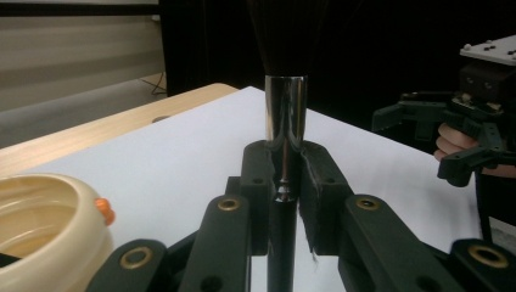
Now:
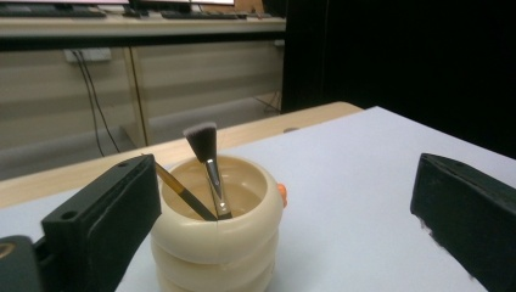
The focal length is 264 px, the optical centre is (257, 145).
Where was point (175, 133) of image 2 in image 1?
[37, 129]
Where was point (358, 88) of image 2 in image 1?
[242, 65]
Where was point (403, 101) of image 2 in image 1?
hidden
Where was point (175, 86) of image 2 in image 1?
[25, 71]
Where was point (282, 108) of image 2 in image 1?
[168, 91]
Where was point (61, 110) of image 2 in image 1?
out of view
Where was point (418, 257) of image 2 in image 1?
hidden
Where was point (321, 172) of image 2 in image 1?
[188, 162]
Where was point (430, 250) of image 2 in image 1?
hidden
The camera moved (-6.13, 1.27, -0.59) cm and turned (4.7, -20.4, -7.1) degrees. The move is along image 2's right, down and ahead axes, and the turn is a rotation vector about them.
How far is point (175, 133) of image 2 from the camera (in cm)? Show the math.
In image 1: (37, 129)
Lens distortion: small
Without the rotation = (37, 129) rotated by (-4.7, 20.4, 7.1) degrees = (166, 135)
Parallax in x = 166 - 175 = -9 px, too small to triangulate
Estimated depth ≈ 170.3 cm
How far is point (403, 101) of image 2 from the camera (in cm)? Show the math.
In image 1: hidden, so can't triangulate
Estimated depth ≈ 112.1 cm
